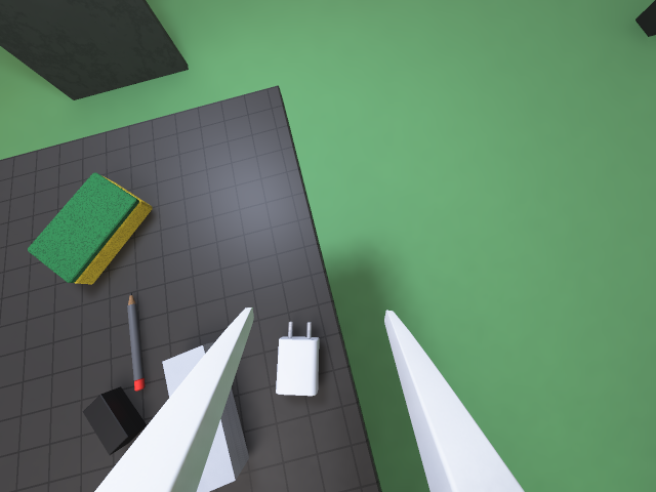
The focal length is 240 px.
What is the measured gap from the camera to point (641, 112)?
0.927m

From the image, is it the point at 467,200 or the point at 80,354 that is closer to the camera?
the point at 80,354

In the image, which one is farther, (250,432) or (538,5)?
(538,5)

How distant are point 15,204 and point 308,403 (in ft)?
1.470

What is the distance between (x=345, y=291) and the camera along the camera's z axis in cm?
84.4

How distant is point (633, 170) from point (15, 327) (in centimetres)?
164.8

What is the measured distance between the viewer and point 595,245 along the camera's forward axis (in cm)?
82.3

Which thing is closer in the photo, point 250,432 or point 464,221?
point 250,432

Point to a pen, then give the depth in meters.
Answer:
[135,344], 0.250 meters

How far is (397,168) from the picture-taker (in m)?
0.941

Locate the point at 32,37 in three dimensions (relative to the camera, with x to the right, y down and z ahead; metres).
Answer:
(-1.116, -0.787, 0.893)

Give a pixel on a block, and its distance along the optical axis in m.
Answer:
[114,419], 0.221 m

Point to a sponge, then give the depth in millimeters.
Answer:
[89,230], 264 millimeters

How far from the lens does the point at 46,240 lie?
0.868ft

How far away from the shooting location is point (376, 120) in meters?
0.999

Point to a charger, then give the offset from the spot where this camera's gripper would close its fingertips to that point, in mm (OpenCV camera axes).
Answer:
[297,364], offset (-23, 71, 81)

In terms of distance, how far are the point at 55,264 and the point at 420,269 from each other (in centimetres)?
86.1

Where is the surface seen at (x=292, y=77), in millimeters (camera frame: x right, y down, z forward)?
(-162, -771, 1083)

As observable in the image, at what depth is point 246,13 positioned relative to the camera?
1.196 metres

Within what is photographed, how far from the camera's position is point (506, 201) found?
880 mm

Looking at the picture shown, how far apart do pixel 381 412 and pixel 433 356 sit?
0.794 ft
